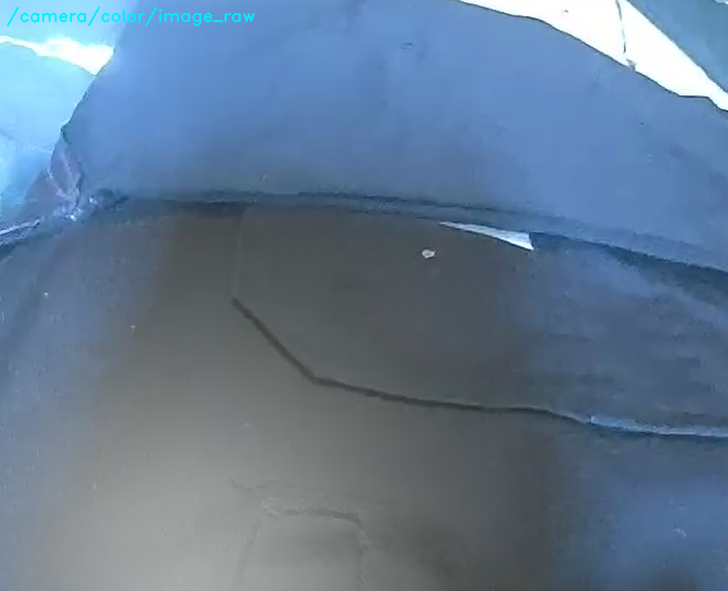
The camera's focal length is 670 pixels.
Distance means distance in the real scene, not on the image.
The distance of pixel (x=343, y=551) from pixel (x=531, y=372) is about 0.064 m.
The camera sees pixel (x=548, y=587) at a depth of 0.109 m.
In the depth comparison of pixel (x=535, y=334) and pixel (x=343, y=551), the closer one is pixel (x=343, y=551).
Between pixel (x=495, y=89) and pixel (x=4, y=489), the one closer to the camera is pixel (x=4, y=489).
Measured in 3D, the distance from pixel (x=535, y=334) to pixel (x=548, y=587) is 0.064 m.
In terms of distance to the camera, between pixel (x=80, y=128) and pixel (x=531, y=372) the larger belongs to pixel (x=80, y=128).
